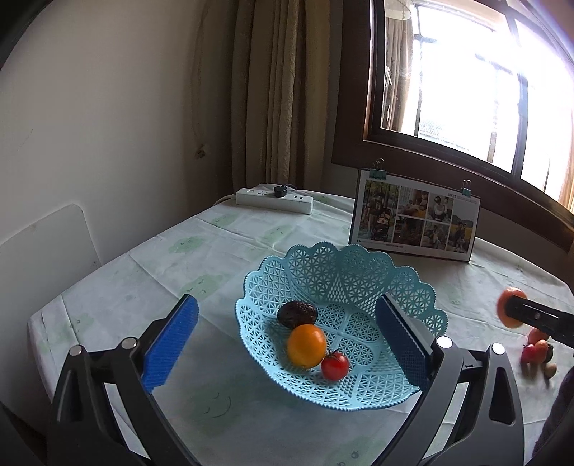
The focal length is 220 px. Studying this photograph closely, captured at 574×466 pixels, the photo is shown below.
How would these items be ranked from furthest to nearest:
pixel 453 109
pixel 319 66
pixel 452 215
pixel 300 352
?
pixel 453 109, pixel 319 66, pixel 452 215, pixel 300 352

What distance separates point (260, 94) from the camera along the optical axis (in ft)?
2.25

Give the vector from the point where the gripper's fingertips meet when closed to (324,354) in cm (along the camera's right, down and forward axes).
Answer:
(3.6, 7.5, 4.9)

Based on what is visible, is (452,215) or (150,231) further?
(150,231)

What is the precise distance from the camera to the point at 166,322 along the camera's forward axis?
0.261 ft

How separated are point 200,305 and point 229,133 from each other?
757mm

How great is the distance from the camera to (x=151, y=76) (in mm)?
446

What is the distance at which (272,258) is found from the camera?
0.26 metres

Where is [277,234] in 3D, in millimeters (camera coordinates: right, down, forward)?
(-14, -1, 414)

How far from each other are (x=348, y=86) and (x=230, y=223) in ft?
2.25

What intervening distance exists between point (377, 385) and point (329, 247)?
0.18 metres

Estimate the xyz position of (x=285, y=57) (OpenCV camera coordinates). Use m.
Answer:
(0.001, -0.600, 0.568)

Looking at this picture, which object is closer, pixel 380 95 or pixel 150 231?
pixel 150 231

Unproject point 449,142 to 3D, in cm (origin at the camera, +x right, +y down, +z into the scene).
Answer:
(75.3, -42.3, 73.5)

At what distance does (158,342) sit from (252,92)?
2.773ft

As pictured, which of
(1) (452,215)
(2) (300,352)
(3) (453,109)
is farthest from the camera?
(3) (453,109)

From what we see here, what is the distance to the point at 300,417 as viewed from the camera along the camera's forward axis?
5.65 inches

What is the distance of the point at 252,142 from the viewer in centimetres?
78.2

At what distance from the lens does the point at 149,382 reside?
0.06m

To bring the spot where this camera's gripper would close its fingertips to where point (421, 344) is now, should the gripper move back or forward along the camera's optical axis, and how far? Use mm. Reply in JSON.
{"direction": "back", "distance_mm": 68}

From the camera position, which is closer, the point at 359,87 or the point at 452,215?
the point at 452,215

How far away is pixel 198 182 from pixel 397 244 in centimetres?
70.2

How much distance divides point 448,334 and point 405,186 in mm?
266

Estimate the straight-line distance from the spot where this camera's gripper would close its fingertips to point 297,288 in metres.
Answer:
0.14

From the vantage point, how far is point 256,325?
0.20m

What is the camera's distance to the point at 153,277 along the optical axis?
0.925 ft

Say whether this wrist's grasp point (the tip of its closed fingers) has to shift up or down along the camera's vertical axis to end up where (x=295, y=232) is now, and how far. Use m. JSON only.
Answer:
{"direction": "up", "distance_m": 0.039}
